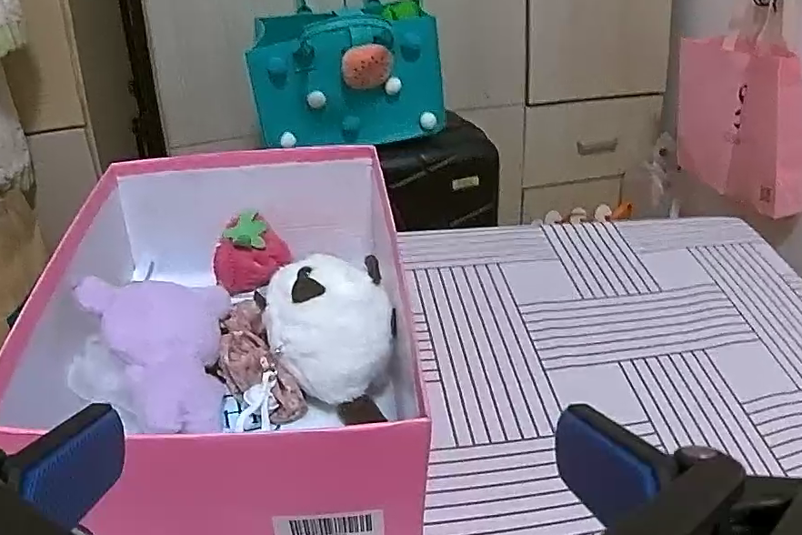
When a scanner sweeps this picture from top to bottom, does it reach the round white plush located at column 332, row 341 later than the red strawberry plush located at column 251, row 251? Answer: yes
Which of the purple plush located at column 160, row 328 or the round white plush located at column 332, row 341 would come nearer the other if slid leftward in the camera's view? Answer: the round white plush
If the robot turned its wrist camera as little as possible so that the purple plush located at column 160, row 328 ended up dead centre, would it turn left or right? Answer: left
